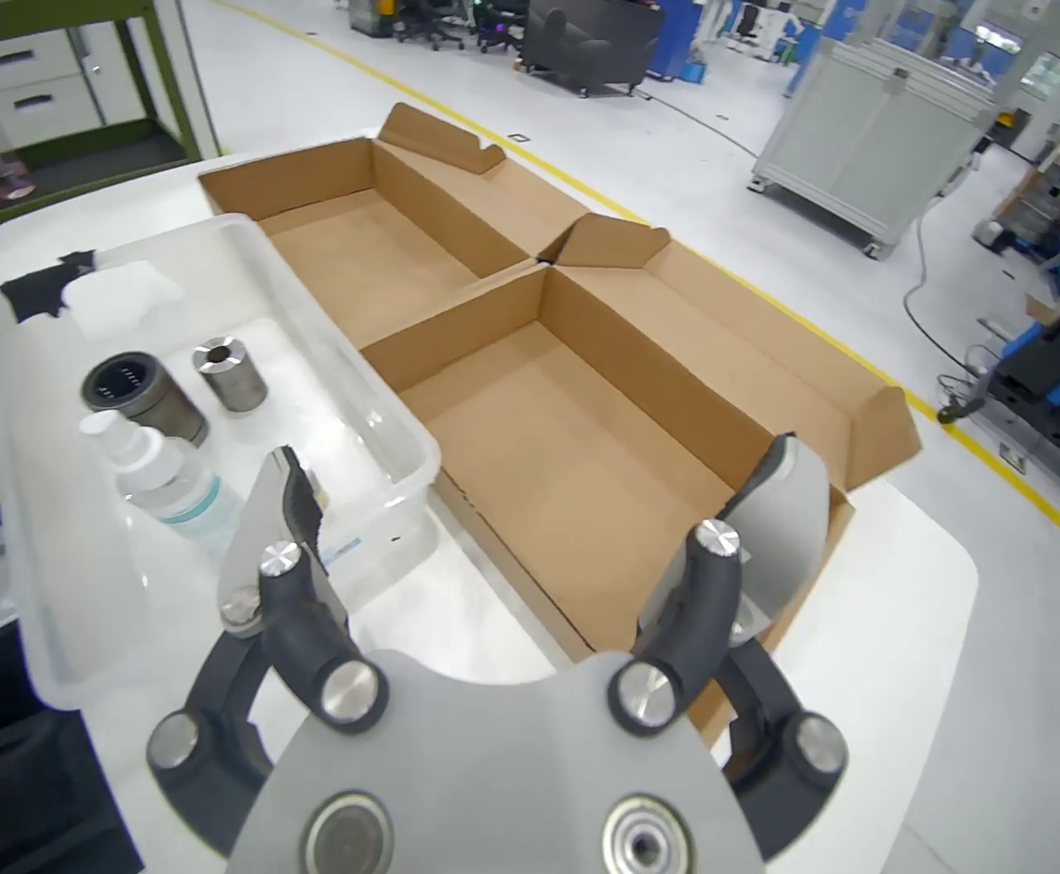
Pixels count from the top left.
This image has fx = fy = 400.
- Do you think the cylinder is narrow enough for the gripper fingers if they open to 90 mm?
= Yes
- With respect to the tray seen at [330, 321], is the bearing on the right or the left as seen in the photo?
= left
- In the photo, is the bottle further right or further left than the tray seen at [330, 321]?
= left
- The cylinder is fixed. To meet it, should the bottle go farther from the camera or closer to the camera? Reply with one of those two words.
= farther
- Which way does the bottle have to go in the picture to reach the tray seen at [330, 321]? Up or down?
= up
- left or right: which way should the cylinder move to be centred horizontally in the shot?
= right
